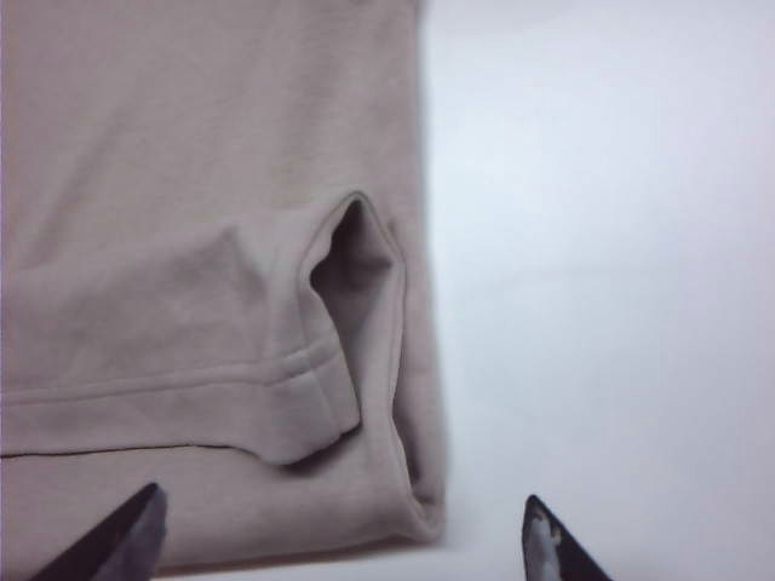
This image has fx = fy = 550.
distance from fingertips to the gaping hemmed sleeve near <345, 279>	8.1 centimetres
